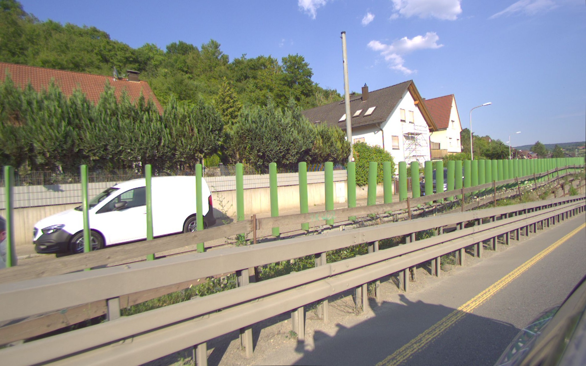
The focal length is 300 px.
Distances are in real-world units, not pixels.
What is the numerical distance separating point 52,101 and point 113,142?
206cm

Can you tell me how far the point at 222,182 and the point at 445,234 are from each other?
878cm

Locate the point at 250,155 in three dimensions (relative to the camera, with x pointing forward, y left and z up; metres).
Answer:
(13.23, 1.67, 1.01)

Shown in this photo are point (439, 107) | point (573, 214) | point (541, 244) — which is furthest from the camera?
point (439, 107)

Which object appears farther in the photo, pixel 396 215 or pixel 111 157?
pixel 111 157

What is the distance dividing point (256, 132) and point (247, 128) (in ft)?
1.46

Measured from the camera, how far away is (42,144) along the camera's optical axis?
8.69 m

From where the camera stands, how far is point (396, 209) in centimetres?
670

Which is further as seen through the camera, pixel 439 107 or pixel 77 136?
pixel 439 107

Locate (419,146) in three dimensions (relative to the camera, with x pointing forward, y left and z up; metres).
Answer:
(33.22, -14.30, 3.45)

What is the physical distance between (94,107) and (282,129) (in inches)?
290

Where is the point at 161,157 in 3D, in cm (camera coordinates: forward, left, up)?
(1121, 472, 78)

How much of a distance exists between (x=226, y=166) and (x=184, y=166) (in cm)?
225

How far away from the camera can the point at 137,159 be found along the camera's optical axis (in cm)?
1069

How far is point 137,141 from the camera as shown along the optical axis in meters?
10.1

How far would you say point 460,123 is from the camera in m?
49.0

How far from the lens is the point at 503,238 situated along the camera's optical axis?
8.08 metres

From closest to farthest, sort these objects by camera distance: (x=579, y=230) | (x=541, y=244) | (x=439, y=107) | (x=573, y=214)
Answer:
(x=541, y=244), (x=579, y=230), (x=573, y=214), (x=439, y=107)

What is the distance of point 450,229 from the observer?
7447 millimetres

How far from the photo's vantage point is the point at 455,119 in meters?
47.5

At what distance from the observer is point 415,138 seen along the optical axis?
3068 cm

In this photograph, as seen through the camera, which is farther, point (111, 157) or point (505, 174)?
point (505, 174)

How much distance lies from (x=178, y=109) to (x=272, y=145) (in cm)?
418
